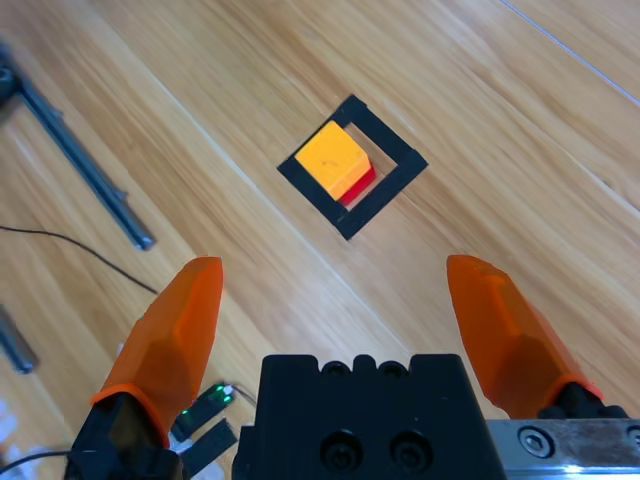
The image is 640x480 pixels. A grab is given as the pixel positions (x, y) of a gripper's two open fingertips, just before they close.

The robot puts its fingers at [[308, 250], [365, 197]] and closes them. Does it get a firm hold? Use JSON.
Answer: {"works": false, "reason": "slips"}

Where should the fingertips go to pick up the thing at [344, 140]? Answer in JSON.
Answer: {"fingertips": [[309, 193], [364, 140]]}

